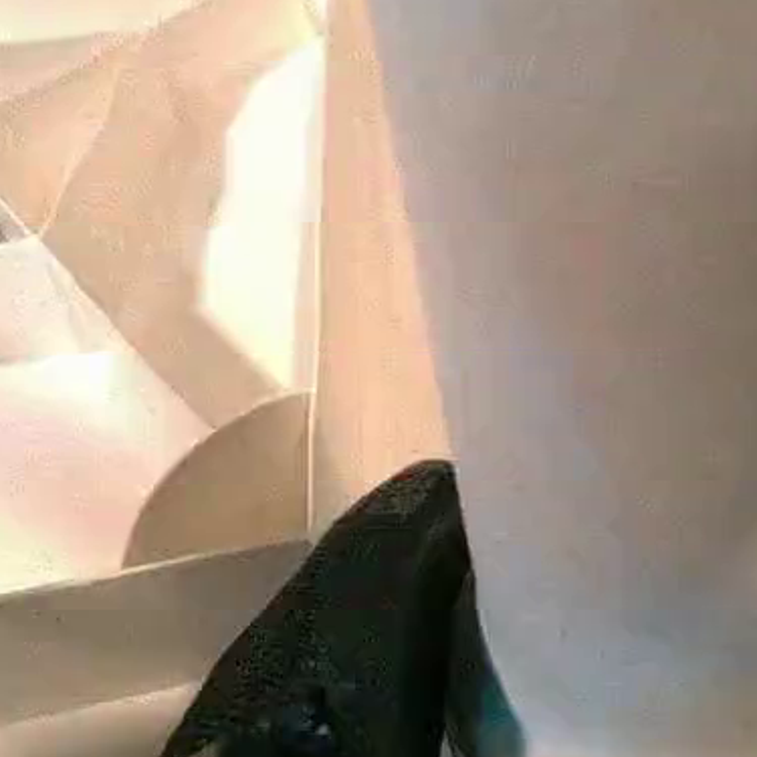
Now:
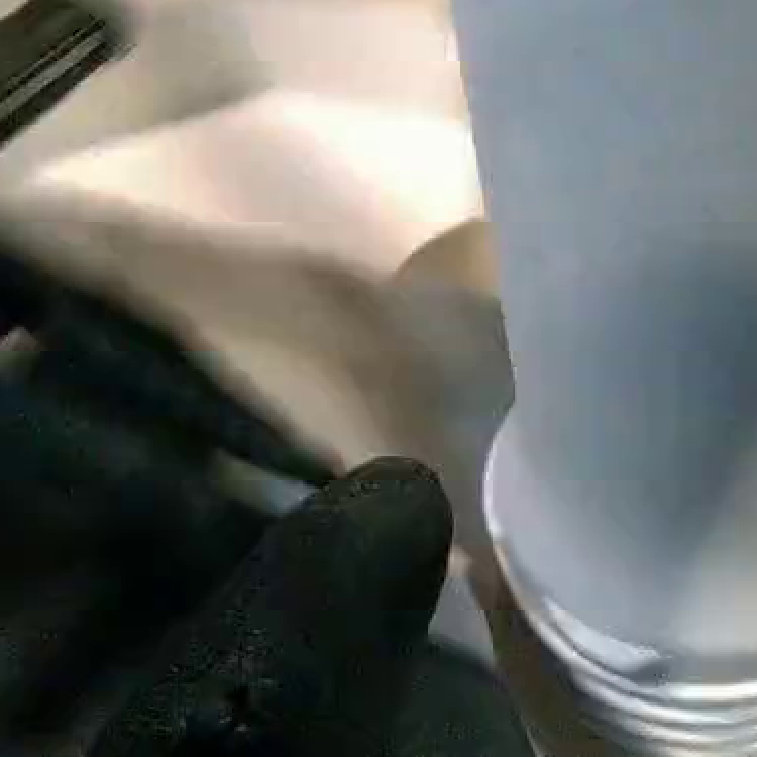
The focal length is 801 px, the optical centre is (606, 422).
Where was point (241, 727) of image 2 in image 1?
on the gripper
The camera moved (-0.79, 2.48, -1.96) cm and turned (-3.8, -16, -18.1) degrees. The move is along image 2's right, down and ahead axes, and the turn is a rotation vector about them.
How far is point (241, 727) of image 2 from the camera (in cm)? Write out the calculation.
Match in image 1: it moves with the camera, so can't triangulate
Depth ≈ 5.9 cm
